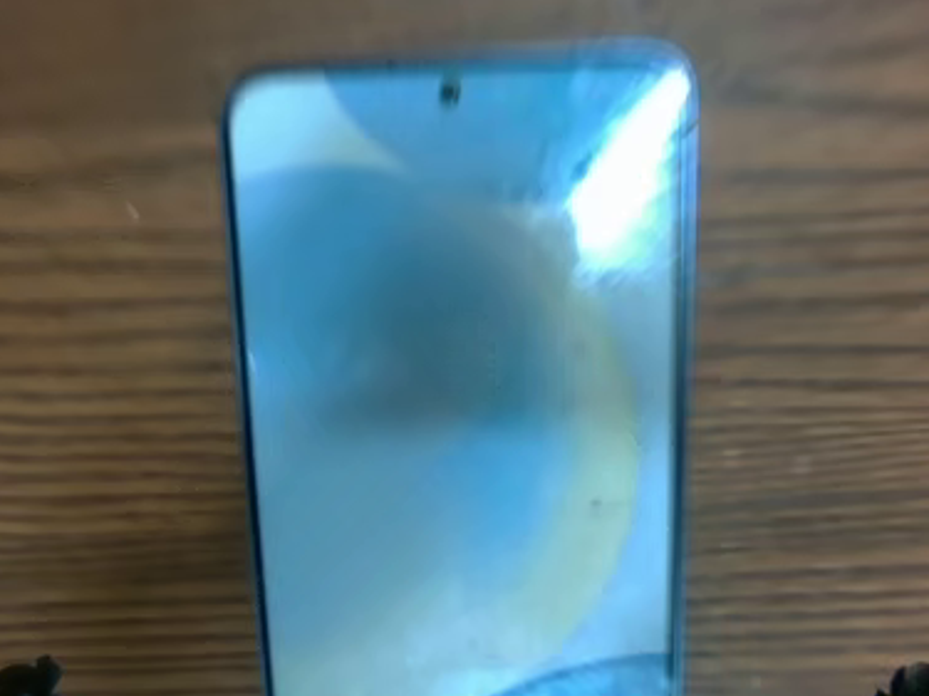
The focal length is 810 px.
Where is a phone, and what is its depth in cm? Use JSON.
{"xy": [464, 452], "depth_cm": 13.8}
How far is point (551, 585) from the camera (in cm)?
14.1
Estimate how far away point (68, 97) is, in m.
0.137
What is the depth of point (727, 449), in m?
0.143
